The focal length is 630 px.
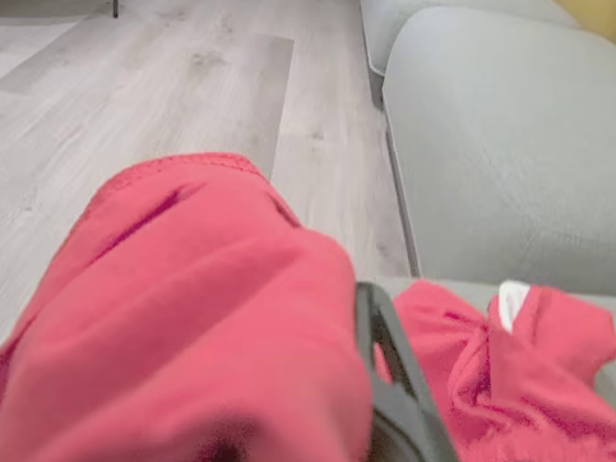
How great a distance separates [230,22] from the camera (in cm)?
253.8

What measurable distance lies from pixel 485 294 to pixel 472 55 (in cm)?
78.8

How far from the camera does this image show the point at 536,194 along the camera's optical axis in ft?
2.52

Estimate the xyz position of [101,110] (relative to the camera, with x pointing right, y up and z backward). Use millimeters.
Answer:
(-526, 307, -1652)

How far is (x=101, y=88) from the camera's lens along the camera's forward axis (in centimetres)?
177.4

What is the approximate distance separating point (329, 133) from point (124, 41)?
2.845 feet

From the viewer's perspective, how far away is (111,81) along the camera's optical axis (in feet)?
6.03

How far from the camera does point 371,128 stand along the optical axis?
180.6 cm

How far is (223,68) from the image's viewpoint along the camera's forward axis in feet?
6.77

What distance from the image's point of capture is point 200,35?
7.738ft

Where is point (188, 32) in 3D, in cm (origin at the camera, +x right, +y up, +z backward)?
(-43.5, 72.2, -233.3)

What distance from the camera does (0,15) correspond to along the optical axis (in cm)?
218.0

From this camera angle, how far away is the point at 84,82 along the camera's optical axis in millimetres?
1789

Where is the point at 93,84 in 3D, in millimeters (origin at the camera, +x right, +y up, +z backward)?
(-589, 402, -1781)
